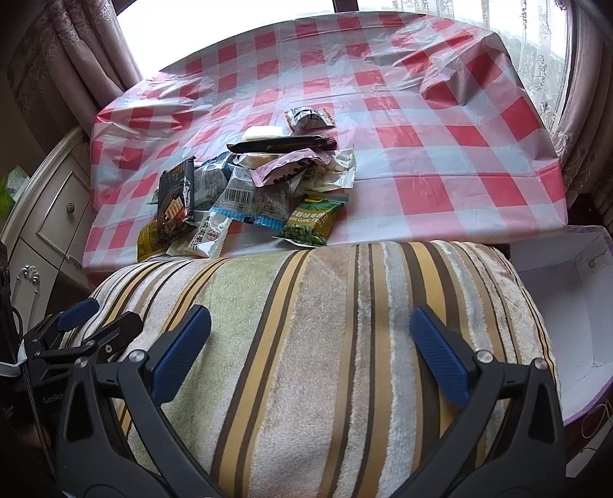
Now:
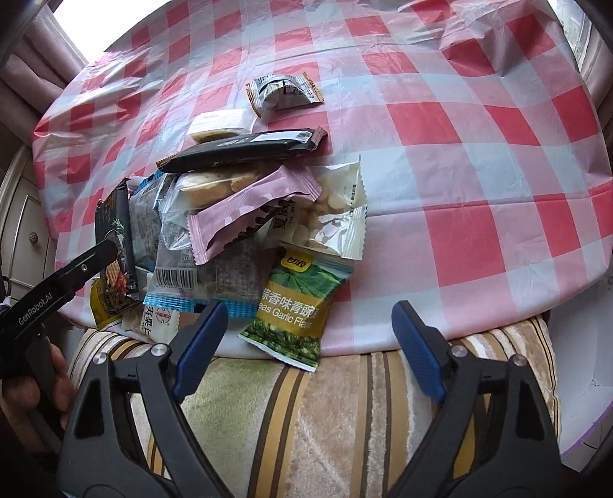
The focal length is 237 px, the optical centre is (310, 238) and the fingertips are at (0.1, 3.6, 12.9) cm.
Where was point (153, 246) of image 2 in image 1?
[215, 192]
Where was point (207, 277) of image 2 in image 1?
[259, 198]
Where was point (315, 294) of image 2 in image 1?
[325, 209]
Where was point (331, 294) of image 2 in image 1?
[335, 210]
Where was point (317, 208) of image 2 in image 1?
[327, 172]
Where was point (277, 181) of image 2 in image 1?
[307, 151]
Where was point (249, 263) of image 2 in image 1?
[285, 198]
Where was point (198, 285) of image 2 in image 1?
[251, 203]
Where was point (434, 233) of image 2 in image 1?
[400, 189]
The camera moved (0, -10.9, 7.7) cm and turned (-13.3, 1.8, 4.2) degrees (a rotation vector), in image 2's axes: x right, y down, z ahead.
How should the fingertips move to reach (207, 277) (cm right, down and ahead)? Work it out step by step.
Same point in image 1: (259, 198)
Lens distortion: small
With the camera's turn undone = (259, 198) rotated by (13.3, -1.8, -4.2) degrees = (242, 142)
Parallax in y = 142 - 277 = -135 px
Pixels from centre = 142 - 238 = -96 px
Depth = (focal length * move down - pixels from centre * move ahead) / parallax = (237 * (-10.9) - (-96) * 7.7) / (-135) = (-2583.3 - (-739.2)) / (-135) = -1844.1 / (-135) = 13.7 cm
Right of the camera ≈ -6.4 cm
Down from the camera ≈ 2.4 cm
From the fingertips = (right, down, depth) - fingertips = (-6.4, 2.4, 13.7) - (0.1, 3.6, 12.9) = (-6.5, -1.2, 0.8) cm
Would the fingertips close on that exact spot? no
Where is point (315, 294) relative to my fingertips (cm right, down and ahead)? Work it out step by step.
Same point in image 1: (325, 209)
Lens distortion: small
With the camera's turn undone = (325, 209) rotated by (13.3, -1.8, -4.2) degrees = (314, 150)
Parallax in y = 150 - 294 = -144 px
Pixels from centre = 150 - 238 = -88 px
Depth = (focal length * move down - pixels from centre * move ahead) / parallax = (237 * (-10.9) - (-88) * 7.7) / (-144) = (-2583.3 - (-677.6)) / (-144) = -1905.7 / (-144) = 13.2 cm
Right of the camera = (x - centre x) * depth / focal length = (315 - 310) * 13.2 / 237 = 0.3 cm
Down from the camera = (y - centre y) * depth / focal length = (294 - 238) * 13.2 / 237 = 3.1 cm
From the fingertips = (right, down, depth) - fingertips = (0.3, 3.1, 13.2) - (0.1, 3.6, 12.9) = (0.2, -0.5, 0.3) cm
Would the fingertips close on that exact spot? yes
